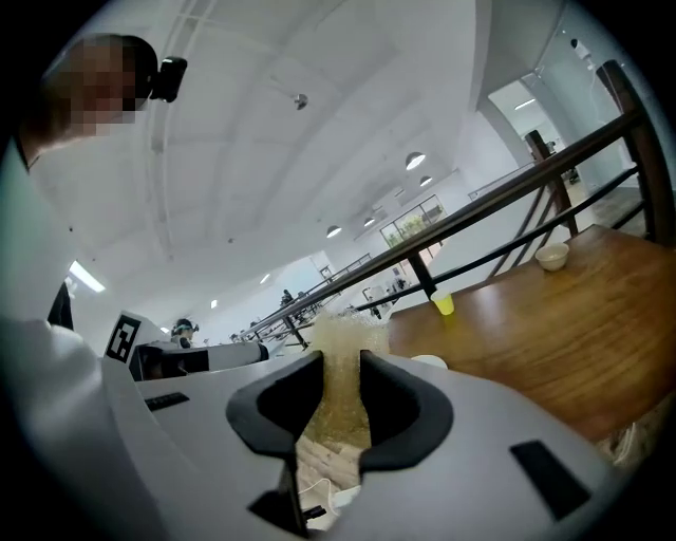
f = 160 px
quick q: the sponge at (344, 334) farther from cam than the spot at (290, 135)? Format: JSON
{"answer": false}

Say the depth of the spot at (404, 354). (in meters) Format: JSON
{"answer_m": 0.48}

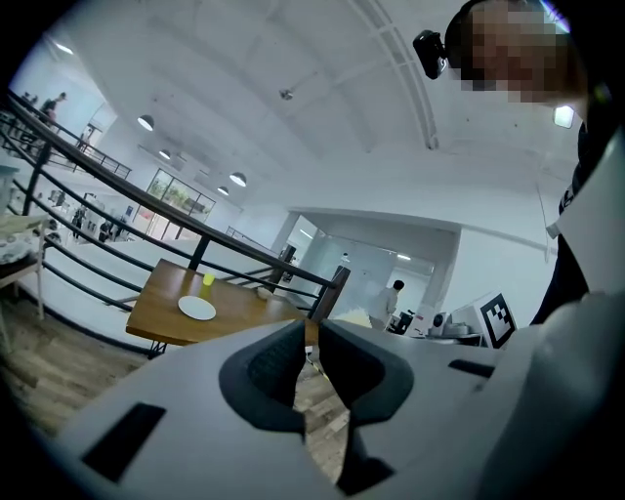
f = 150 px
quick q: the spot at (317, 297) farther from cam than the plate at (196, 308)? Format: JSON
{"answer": true}

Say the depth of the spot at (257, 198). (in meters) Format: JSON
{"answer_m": 5.47}

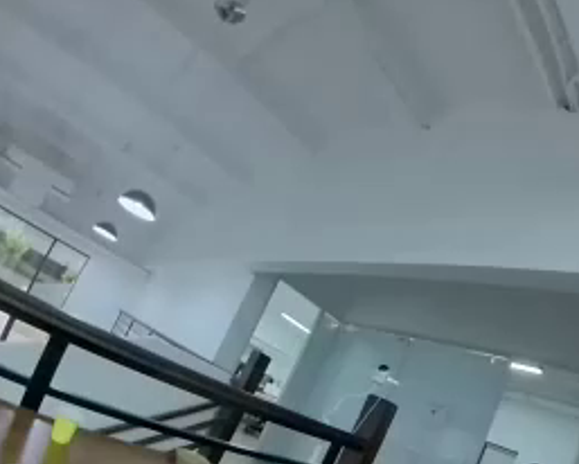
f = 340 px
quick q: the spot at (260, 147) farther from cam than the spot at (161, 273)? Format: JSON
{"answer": false}

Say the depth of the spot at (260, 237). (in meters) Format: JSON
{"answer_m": 4.56}

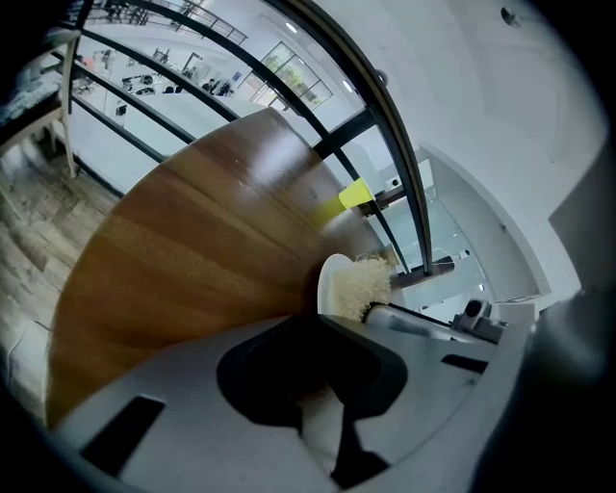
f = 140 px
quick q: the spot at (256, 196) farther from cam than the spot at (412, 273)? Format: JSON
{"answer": false}

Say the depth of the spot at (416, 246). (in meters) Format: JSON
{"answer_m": 3.54}

